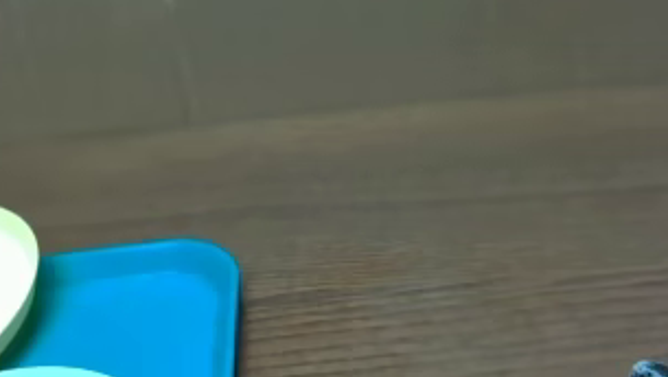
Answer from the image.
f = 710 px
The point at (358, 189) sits 20.0 inches from the camera.
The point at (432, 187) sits 19.7 inches from the camera.
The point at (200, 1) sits 23.2 inches from the camera.
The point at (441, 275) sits 16.3 inches from the camera.
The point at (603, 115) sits 22.2 inches from the camera.
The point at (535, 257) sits 16.5 inches from the camera.
